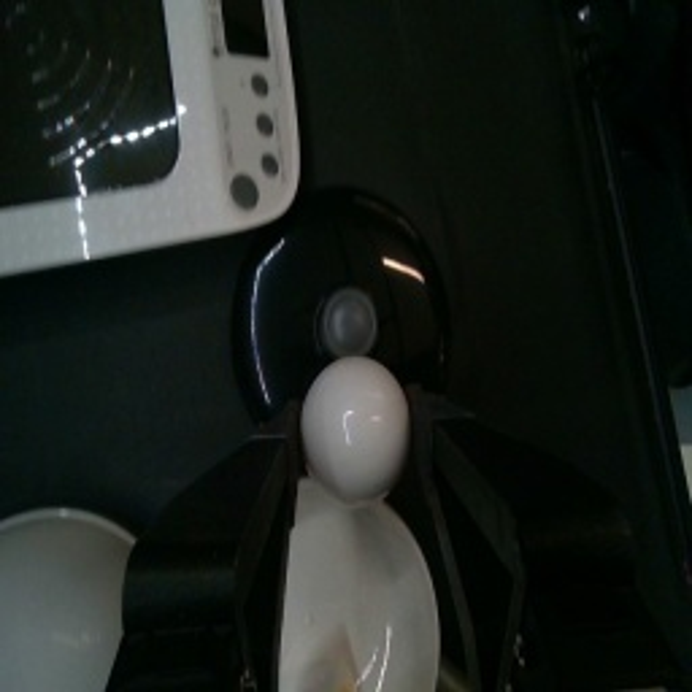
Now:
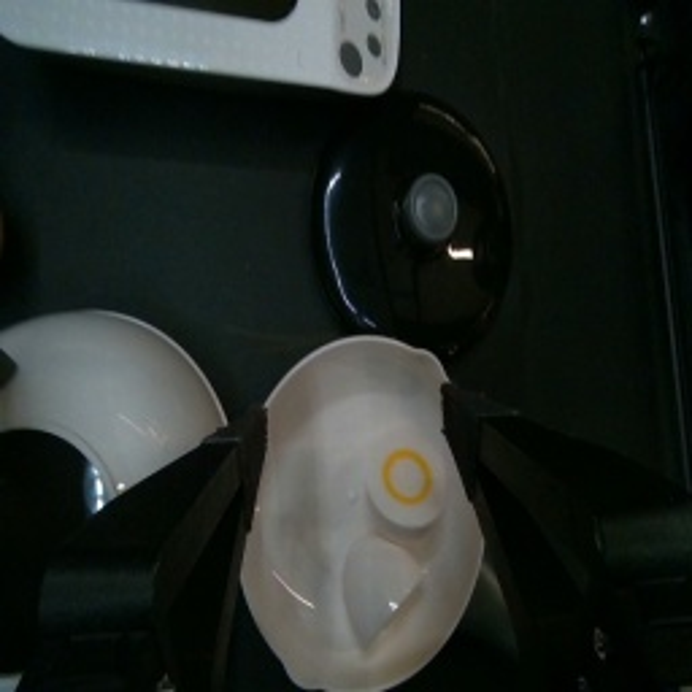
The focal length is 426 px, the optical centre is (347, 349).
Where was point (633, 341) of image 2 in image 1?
[592, 325]
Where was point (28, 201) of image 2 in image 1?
out of view
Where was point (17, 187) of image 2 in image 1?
out of view
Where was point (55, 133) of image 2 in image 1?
out of view
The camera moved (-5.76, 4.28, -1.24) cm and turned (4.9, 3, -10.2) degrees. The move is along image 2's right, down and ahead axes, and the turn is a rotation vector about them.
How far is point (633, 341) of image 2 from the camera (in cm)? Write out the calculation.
Match in image 1: (592, 325)
Lens distortion: small
With the camera's turn undone = (592, 325) rotated by (-4.9, -3, 10.2) degrees = (561, 402)
Parallax in x = 561 − 633 = -72 px
Pixels from centre = 561 − 347 = 214 px
Depth = (focal length × move right − pixels from centre × move ahead) / parallax = (426 × (-5.76) − 214 × (-1.24)) / (-72) = (-2453.76 − (-265.36)) / (-72) = -2188.4 / (-72) = 30.4 cm
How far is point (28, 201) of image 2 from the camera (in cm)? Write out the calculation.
Match in image 1: out of view, so can't triangulate
Depth ≈ 20.7 cm
